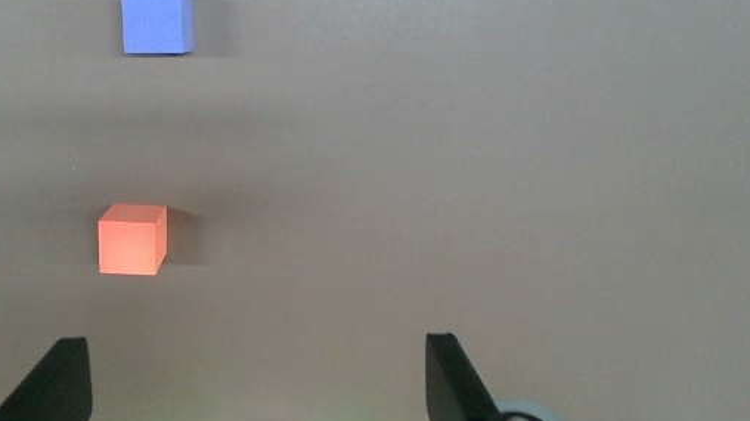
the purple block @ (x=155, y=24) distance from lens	56.8 centimeters
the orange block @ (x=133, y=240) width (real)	7.4 centimeters
